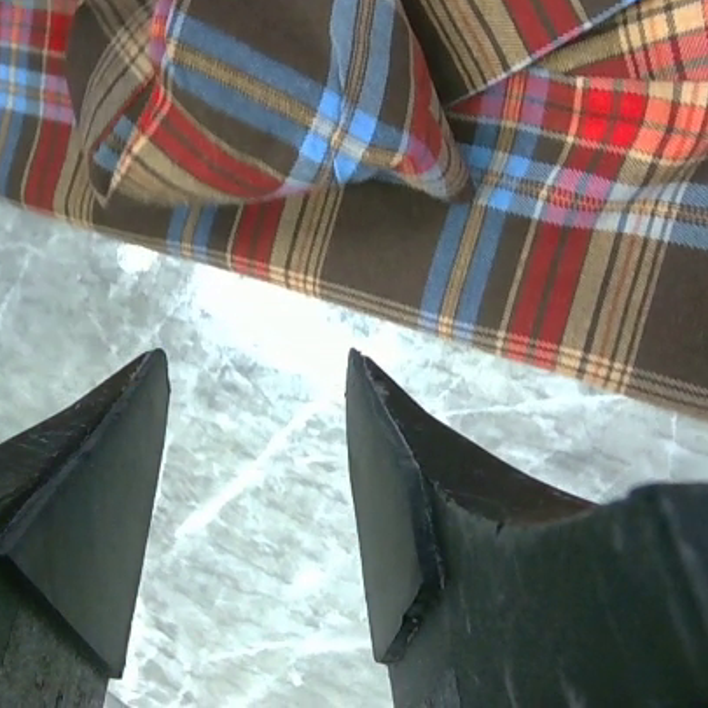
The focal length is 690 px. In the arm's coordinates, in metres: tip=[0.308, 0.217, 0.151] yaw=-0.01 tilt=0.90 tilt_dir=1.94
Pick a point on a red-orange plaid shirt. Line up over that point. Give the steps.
Red-orange plaid shirt: pixel (544, 219)
Going straight down, the gripper lands at: (401, 317)
Gap right in the picture ≈ 0.050 m
Gap up in the picture ≈ 0.035 m
Picture right, in the arm's axes = (cos(yaw), sin(yaw)) = (cos(-0.01), sin(-0.01)) = (1.000, -0.010)
Picture up, in the arm's axes = (-sin(yaw), cos(yaw)) = (0.010, 1.000)
Move = gap right · picture right + gap up · picture up = 0.050 · (1.000, -0.010) + 0.035 · (0.010, 1.000) = (0.050, 0.035) m
New position = tip + move = (0.308, 0.217) + (0.050, 0.035) = (0.358, 0.252) m
Length of the move = √(0.050² + 0.035²) = 0.061 m
Already lined up (within 0.02 m)? 0.061 ≥ 0.02, so no
